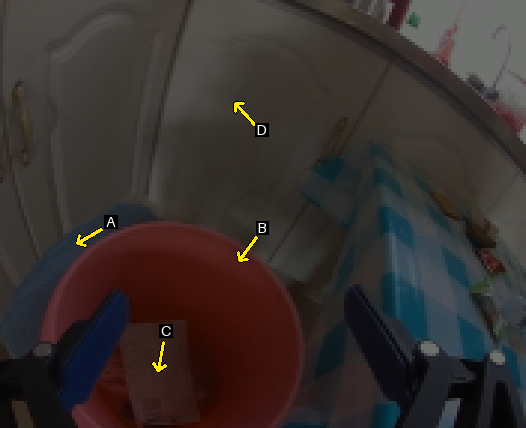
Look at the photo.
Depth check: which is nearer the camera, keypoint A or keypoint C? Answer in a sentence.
The nearer to the camera, of keypoint A and keypoint C, is keypoint A.
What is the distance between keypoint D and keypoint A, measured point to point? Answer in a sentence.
Keypoint A lies at a distance from keypoint D of about 45.0 cm.
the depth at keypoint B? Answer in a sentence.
From the look of it, keypoint B is 27.4 cm from the camera.
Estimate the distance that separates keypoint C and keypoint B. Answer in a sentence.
The distance from keypoint C to keypoint B is 17.4 cm.
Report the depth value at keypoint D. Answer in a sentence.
From the viewpoint of this photo, keypoint D is 56.4 cm away.
